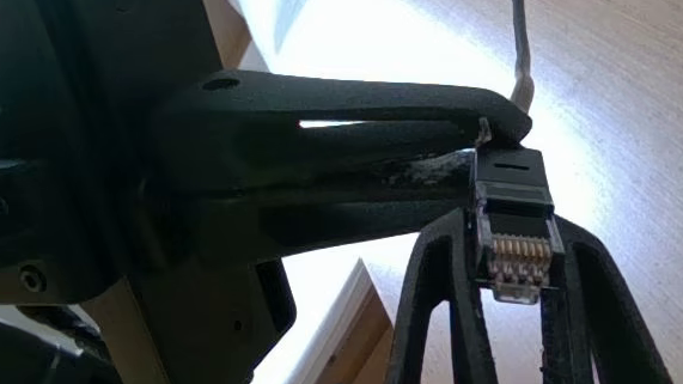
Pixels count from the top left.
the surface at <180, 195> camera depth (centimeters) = 16.1
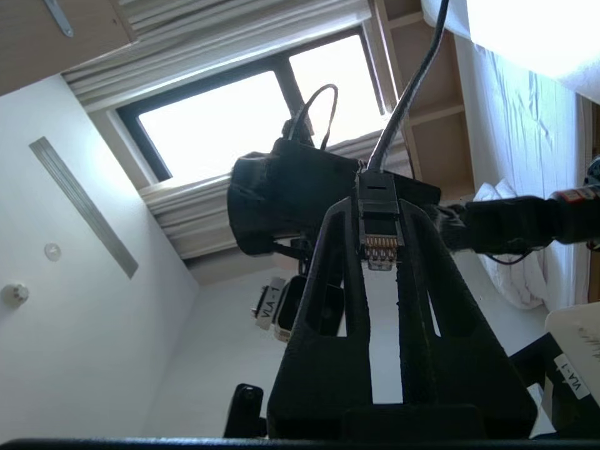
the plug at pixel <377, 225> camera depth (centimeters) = 10.2
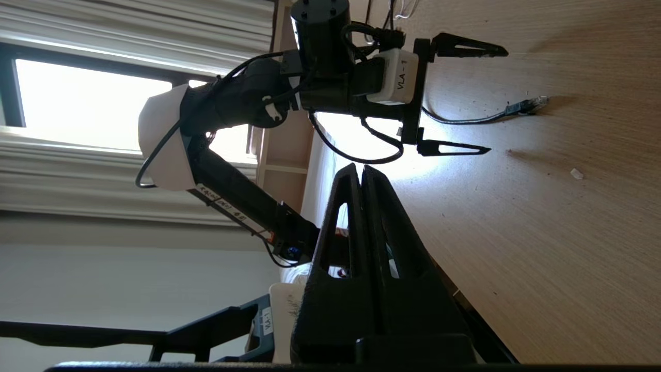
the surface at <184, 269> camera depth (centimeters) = 245.2
